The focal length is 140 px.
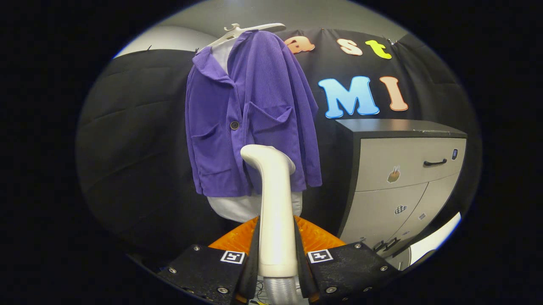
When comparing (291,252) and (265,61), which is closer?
(291,252)

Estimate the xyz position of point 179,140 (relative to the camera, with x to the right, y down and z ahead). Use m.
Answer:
(-0.661, -0.139, 0.787)

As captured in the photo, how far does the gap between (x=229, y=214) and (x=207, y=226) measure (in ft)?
2.51

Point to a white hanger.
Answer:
(269, 26)

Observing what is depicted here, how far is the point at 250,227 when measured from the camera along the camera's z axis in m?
0.11

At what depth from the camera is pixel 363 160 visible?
9.99 inches

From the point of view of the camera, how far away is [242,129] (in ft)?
0.96

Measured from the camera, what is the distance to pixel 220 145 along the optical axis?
1.118 ft

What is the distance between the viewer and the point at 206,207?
917mm

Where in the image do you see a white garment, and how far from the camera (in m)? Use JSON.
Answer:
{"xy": [237, 207], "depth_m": 0.386}

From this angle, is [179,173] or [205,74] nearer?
[205,74]

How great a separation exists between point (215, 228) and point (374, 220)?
3.739 feet

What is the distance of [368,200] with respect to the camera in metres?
0.28

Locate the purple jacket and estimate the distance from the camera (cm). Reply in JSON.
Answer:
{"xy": [250, 114], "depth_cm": 28.4}

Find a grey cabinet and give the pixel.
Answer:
[403, 178]

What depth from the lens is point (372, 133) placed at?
8.91 inches

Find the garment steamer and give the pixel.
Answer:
(275, 203)

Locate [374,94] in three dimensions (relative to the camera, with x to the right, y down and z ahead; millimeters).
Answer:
(597, -440, 598)

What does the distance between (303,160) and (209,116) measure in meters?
0.28

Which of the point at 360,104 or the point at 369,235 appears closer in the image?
the point at 369,235

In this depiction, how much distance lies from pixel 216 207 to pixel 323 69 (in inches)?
40.43

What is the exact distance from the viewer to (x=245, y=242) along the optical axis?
0.08m
